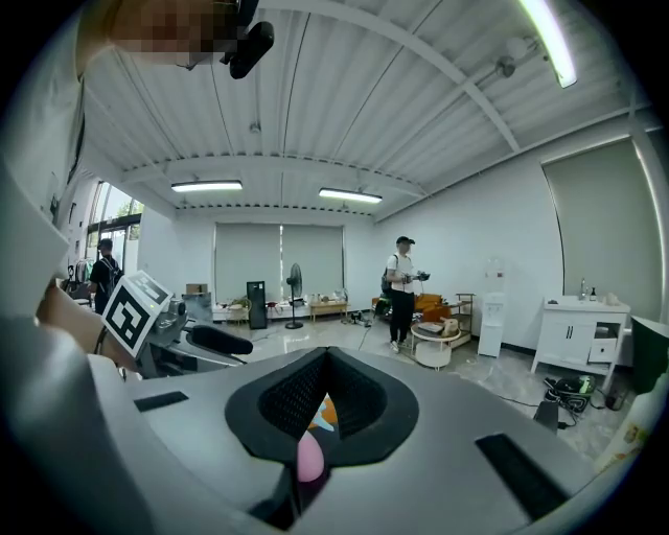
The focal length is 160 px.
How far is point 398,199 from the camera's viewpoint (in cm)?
337.8

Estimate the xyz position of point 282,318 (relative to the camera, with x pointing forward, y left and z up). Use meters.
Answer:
(3.616, 1.239, -1.223)

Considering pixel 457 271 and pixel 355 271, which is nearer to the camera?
pixel 457 271

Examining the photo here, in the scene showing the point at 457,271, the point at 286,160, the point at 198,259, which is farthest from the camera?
the point at 198,259

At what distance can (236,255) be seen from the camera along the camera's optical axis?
135.97 inches

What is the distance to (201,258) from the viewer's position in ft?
10.22

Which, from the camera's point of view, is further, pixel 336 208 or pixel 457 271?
pixel 336 208

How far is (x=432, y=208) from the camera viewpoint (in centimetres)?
276.7

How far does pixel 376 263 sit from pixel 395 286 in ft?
8.00

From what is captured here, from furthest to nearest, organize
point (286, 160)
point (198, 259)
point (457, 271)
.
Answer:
point (198, 259)
point (457, 271)
point (286, 160)

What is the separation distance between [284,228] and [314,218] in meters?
0.78

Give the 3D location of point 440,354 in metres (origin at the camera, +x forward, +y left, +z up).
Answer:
(1.505, -1.244, -1.021)

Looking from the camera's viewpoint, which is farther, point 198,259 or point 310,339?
point 198,259

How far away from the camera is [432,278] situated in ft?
9.35

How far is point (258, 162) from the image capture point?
1815mm

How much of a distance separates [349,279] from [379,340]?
1.98m

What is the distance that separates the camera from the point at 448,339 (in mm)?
1421

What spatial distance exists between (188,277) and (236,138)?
332.0 cm

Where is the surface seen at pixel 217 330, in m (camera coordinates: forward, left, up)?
(0.201, 0.178, -0.097)

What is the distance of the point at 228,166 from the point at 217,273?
8.471 ft

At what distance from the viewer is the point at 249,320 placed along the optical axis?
2.96 meters

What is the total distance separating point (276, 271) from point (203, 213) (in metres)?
2.34

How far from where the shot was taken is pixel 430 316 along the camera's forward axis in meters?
2.27
